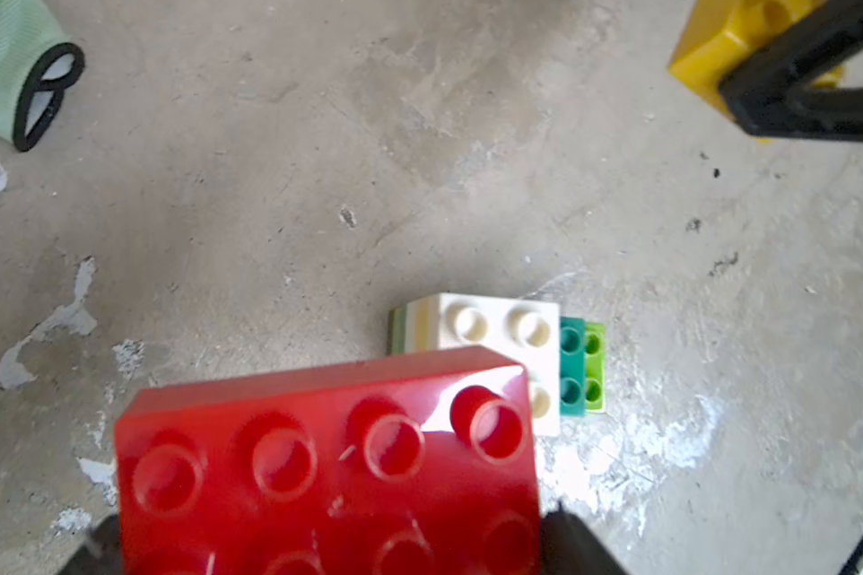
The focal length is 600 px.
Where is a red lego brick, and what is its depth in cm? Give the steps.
Position in the image: (321, 492)
Edges: (122, 524), (534, 469)
Size in pixels = √((534 - 122)² + (524 - 469)²) = 416 px
Real size ≈ 6.1 cm
Depth = focal length × real size / size in pixels = 600 × 6.1 / 416 = 8.8 cm
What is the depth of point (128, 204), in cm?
27.4
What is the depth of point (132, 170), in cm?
27.7
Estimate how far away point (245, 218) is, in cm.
27.5
